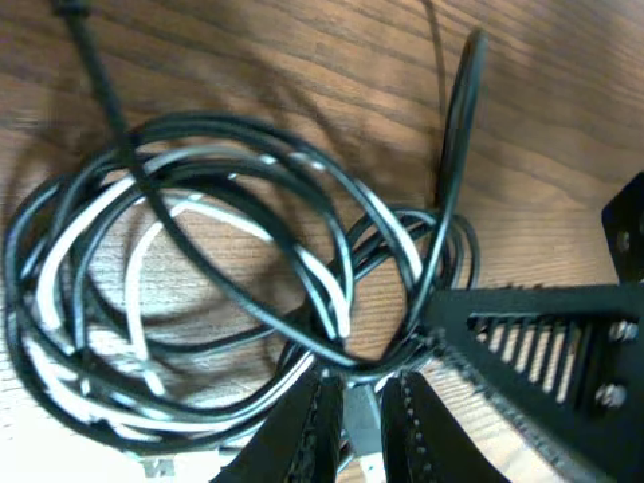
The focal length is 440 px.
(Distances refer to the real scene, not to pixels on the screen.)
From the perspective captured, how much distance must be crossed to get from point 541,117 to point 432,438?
0.244 meters

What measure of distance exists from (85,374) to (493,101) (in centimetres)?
22.1

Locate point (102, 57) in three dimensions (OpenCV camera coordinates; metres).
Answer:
(-0.066, -0.056, 0.139)

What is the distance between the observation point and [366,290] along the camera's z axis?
213mm

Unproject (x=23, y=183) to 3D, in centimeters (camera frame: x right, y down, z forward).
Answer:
(-8.8, -1.7, 13.7)

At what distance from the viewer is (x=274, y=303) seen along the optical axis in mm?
189

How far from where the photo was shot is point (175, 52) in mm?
148

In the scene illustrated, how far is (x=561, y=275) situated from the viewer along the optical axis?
0.998 feet

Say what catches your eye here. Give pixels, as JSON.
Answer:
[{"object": "white cord", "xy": [132, 295]}, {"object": "black cord", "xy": [239, 130]}]

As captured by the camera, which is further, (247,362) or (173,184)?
(247,362)

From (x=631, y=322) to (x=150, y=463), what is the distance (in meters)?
0.177

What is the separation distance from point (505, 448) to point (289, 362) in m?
0.233

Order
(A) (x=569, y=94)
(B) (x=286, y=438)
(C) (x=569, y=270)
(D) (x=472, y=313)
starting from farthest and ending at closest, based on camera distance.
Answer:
(C) (x=569, y=270) > (A) (x=569, y=94) > (D) (x=472, y=313) > (B) (x=286, y=438)

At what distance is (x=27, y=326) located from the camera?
5.46 inches

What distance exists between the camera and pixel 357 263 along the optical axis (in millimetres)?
191

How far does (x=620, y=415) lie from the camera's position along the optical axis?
4.40 inches

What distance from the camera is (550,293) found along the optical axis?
0.136m

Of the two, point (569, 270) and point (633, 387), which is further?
point (569, 270)
